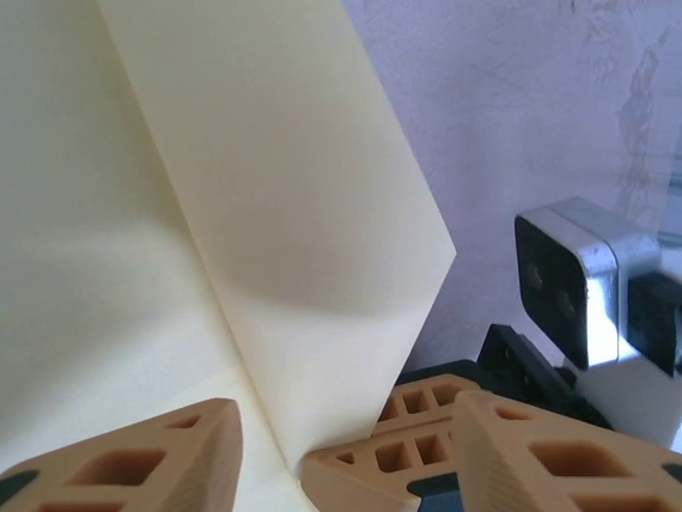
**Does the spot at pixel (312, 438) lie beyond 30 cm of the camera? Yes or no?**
no

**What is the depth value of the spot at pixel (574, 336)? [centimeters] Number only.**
13.3

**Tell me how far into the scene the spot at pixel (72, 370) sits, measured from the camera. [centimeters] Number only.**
10.0

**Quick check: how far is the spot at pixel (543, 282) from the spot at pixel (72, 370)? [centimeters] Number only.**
12.9

